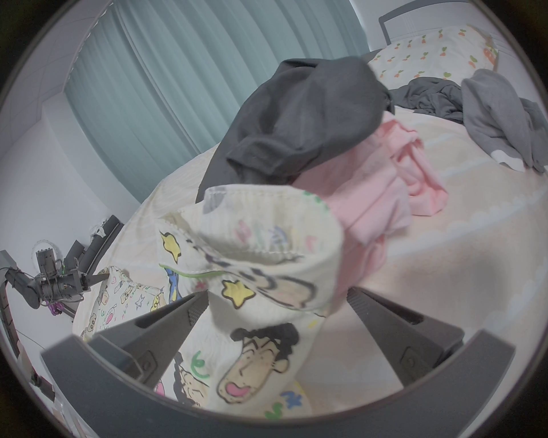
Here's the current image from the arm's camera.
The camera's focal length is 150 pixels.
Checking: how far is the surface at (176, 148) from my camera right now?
approximately 49 in
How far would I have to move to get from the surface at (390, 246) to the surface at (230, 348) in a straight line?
approximately 5 in
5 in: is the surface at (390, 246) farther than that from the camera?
no
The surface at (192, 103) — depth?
approximately 37 in
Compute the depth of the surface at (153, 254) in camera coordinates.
approximately 10 in
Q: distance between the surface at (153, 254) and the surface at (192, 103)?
approximately 53 in
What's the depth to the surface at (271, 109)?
approximately 5 in
